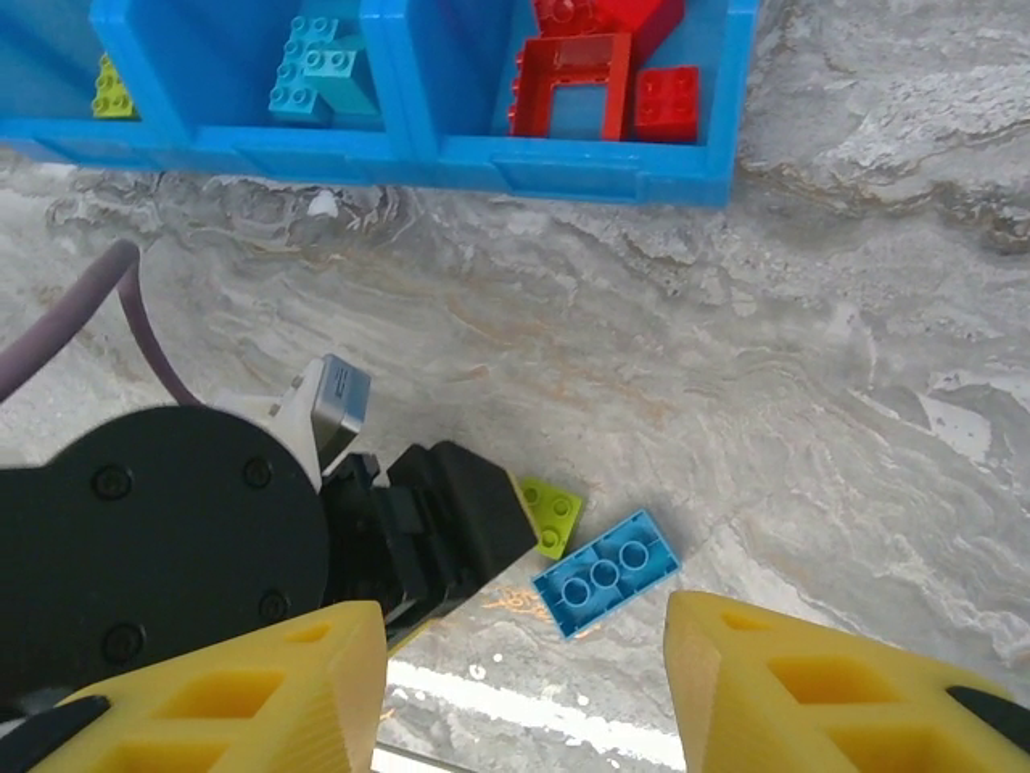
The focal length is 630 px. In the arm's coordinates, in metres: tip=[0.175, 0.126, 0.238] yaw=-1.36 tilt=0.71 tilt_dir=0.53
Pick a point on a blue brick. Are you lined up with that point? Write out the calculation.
Blue brick: pixel (604, 570)
Spot straight below the gripper: (641, 558)
Gap right in the picture ≈ -0.018 m
Gap up in the picture ≈ -0.005 m
Picture right, in the arm's axes = (cos(yaw), sin(yaw)) = (cos(-1.36), sin(-1.36)) = (0.209, -0.978)
Picture up, in the arm's axes = (-sin(yaw), cos(yaw)) = (0.978, 0.209)
Move = gap right · picture right + gap up · picture up = -0.018 · (0.209, -0.978) + (-0.005) · (0.978, 0.209) = (-0.009, 0.017) m
Goal = tip + move = (0.175, 0.126) + (-0.009, 0.017) = (0.166, 0.143) m
Distance to move = √((-0.009)² + 0.017²) = 0.019 m
Lined up (within 0.02 m)? 0.019 < 0.02, so yes
